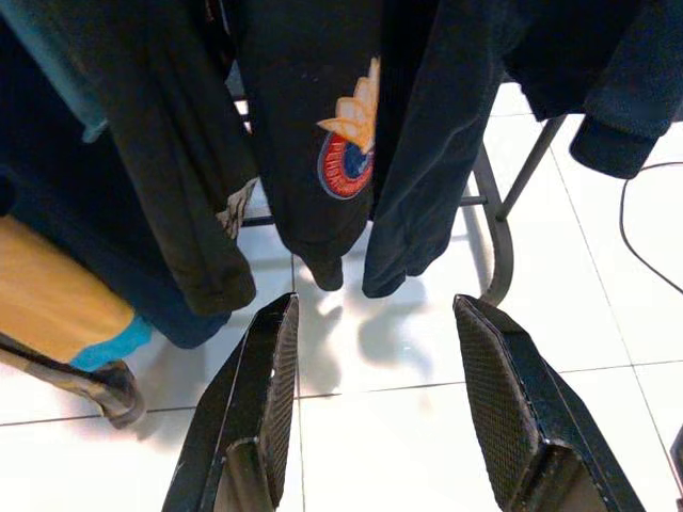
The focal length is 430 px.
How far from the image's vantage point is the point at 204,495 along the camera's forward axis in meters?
0.060

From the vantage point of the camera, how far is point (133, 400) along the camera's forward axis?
1.995 ft

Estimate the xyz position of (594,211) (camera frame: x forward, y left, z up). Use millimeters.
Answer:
(856, -504, 78)

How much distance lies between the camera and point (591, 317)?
75.0 centimetres

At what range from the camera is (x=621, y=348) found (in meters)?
0.726

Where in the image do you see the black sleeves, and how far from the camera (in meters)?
(342, 140), 0.212 meters

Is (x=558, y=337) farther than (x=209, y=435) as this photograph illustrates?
Yes

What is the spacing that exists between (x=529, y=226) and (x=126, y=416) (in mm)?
761

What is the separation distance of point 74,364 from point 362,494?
0.420m

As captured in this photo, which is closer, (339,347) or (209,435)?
(209,435)

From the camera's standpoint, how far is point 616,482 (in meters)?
0.061

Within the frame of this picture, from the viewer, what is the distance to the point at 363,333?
0.718 meters

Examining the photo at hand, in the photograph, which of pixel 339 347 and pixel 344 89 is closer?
pixel 344 89

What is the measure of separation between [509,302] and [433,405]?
23.2cm

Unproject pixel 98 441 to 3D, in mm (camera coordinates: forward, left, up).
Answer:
(634, 360, -282)

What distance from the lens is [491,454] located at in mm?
86

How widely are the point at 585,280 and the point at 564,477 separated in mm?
825

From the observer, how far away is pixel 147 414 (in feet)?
2.143
